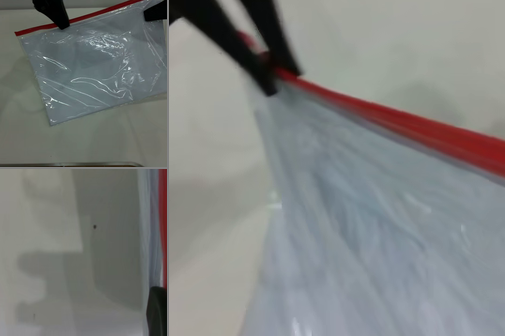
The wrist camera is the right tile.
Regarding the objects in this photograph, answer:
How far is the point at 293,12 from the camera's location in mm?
623

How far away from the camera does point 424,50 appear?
467mm

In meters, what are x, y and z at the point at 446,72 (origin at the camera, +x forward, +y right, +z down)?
(0.435, 0.084, -0.073)

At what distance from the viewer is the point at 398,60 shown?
0.476 meters

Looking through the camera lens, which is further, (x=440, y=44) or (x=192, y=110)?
(x=192, y=110)

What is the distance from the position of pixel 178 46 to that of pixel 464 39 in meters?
0.418

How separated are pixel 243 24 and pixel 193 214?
10.17 inches

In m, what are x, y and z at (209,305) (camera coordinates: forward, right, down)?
(0.433, -0.095, 0.103)

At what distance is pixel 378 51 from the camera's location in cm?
49.9

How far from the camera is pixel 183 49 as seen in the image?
2.369 ft

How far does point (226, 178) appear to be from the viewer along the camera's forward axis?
517 millimetres

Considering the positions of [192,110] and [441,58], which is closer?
[441,58]

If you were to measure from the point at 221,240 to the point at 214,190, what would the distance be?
0.211ft

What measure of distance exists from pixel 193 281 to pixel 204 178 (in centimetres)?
11.2

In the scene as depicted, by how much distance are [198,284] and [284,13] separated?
0.320m

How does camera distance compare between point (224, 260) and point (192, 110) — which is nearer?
point (224, 260)

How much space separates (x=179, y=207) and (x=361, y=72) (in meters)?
0.207

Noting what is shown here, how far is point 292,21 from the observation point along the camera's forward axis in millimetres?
614

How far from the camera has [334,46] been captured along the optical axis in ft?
1.775

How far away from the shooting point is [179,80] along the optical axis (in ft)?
2.231

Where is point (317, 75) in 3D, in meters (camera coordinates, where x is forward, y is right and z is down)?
(0.527, -0.018, -0.085)
